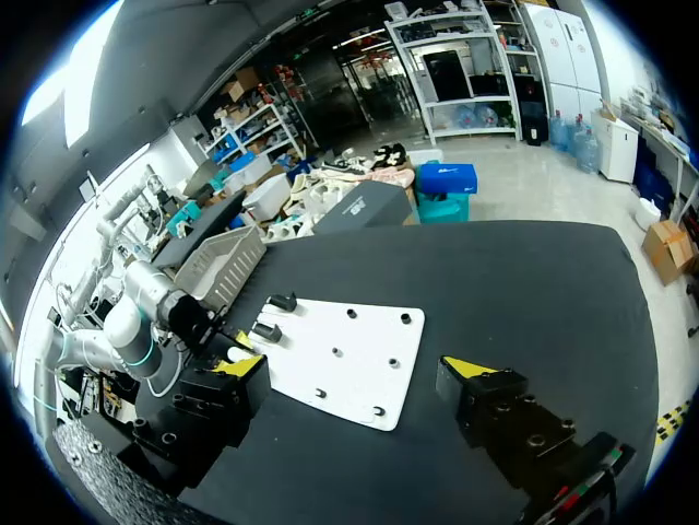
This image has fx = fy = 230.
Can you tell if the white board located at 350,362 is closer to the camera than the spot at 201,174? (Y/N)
Y
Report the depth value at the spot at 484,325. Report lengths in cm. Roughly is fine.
It's roughly 25 cm from the lens.
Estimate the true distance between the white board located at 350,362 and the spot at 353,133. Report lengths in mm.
Best guess: 4569 mm.
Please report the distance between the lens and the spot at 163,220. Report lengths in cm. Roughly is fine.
110 cm from the camera.
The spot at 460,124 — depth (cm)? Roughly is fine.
The camera is 226 cm from the spot at 460,124.
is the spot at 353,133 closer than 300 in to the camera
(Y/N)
Y
